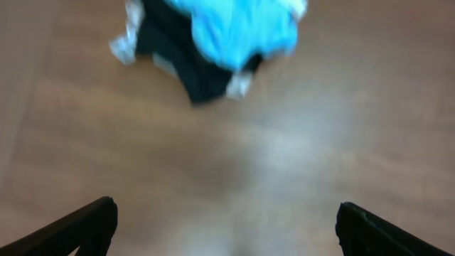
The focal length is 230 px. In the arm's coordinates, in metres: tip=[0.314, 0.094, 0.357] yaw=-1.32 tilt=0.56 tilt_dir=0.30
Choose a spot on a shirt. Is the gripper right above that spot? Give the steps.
Shirt: pixel (238, 28)
Where the gripper would land: (232, 164)
Gap right in the image ~ 0.007 m
Gap up in the image ~ 0.202 m
Image right, in the arm's axes = (cos(yaw), sin(yaw)) = (cos(-1.32), sin(-1.32)) = (0.248, -0.969)
Image up, in the arm's axes = (-sin(yaw), cos(yaw)) = (0.969, 0.248)
Move = gap right * image right + gap up * image up = 0.007 * (0.248, -0.969) + 0.202 * (0.969, 0.248) = (0.197, 0.043) m
Goal = tip + move = (0.314, 0.094) + (0.197, 0.043) = (0.511, 0.137) m
Distance to move = sqrt(0.197**2 + 0.043**2) = 0.202 m
Lined up (within 0.02 m)? 0.202 >= 0.02, so no
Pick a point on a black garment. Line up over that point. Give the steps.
Black garment: pixel (192, 67)
Where the gripper would land: (232, 164)
Gap right in the image ~ -0.066 m
Gap up in the image ~ 0.159 m
Image right, in the arm's axes = (cos(yaw), sin(yaw)) = (cos(-1.32), sin(-1.32)) = (0.248, -0.969)
Image up, in the arm's axes = (-sin(yaw), cos(yaw)) = (0.969, 0.248)
Move = gap right * image right + gap up * image up = -0.066 * (0.248, -0.969) + 0.159 * (0.969, 0.248) = (0.138, 0.103) m
Goal = tip + move = (0.314, 0.094) + (0.138, 0.103) = (0.452, 0.197) m
Distance to move = sqrt(0.138**2 + 0.103**2) = 0.172 m
Already lined up (within 0.02 m)? 0.172 >= 0.02, so no
